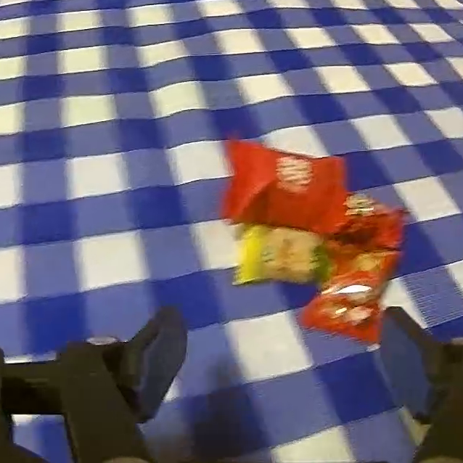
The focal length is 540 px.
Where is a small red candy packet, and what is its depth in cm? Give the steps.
Location: (276, 189)
Opposite edges: (230, 180), (346, 197)
Size in pixels = sqrt((346 - 230)^2 + (197 - 180)^2) = 117 px
Real size ≈ 5.4 cm
Distance from the camera = focal length * real size / size in pixels = 540 * 5.4 / 117 = 24.9 cm
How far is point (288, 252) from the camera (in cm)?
23.8
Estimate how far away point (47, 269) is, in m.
0.220
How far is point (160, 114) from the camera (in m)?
0.306
